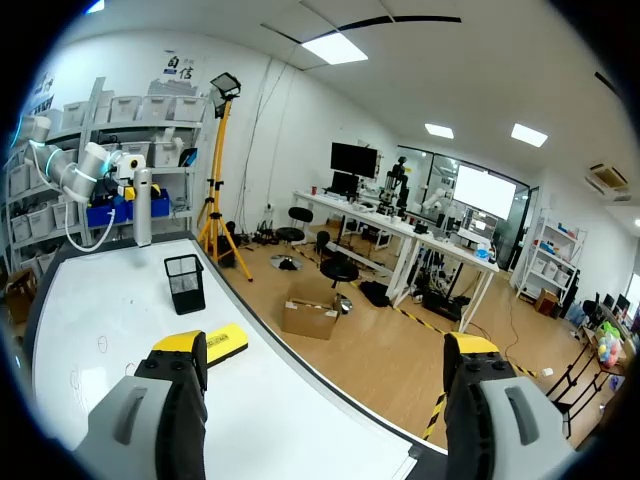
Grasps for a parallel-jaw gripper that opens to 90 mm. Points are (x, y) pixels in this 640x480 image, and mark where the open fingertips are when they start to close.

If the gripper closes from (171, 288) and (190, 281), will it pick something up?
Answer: No

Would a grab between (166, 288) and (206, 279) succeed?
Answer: Yes

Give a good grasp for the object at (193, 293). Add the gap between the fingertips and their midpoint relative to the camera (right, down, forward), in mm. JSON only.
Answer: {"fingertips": [[164, 279], [203, 272]], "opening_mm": 90, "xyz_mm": [-293, 64, 362]}

